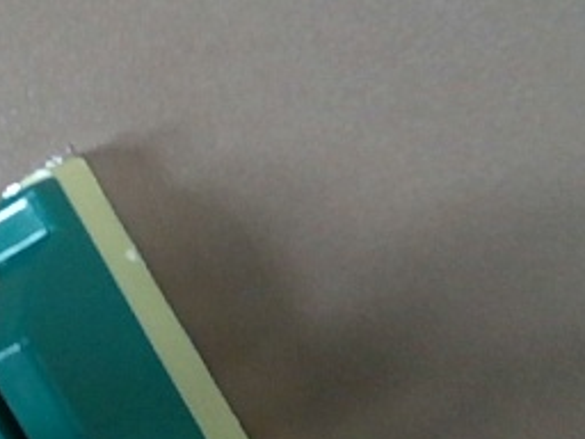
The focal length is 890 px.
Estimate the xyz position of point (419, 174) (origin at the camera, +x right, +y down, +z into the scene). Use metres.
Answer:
(0.019, -0.007, 0.148)

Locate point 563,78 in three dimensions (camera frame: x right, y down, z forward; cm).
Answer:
(3.9, -2.1, 14.3)

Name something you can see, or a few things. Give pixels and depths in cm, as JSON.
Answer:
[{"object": "switch", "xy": [53, 403], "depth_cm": 11.4}]

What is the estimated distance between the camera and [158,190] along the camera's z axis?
0.506 feet

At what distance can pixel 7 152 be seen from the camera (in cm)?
15.6

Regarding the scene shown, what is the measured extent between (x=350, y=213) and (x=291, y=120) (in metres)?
0.018

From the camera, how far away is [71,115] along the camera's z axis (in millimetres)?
153

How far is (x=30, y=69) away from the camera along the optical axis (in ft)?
0.500

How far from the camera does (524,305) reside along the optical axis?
5.92 inches

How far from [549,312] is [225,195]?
55 mm

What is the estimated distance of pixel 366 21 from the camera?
0.474ft

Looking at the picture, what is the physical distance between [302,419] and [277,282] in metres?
0.026

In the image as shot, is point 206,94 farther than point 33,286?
Yes

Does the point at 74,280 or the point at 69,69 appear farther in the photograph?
the point at 69,69

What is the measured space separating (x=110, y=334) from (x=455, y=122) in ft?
0.206

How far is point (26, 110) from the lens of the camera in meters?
0.154

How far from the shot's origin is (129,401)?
12.8 cm
